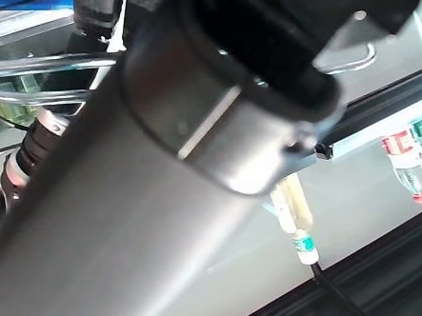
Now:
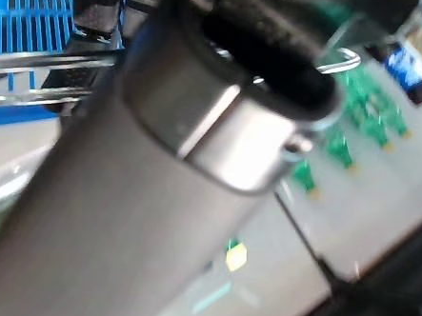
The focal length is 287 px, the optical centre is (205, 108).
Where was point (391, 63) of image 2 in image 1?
out of view
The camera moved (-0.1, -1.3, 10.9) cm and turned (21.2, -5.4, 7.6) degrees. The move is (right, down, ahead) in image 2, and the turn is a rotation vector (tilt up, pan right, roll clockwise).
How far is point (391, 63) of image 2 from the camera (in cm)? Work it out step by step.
In image 1: out of view, so can't triangulate
Depth by eye ~ 56.4 cm
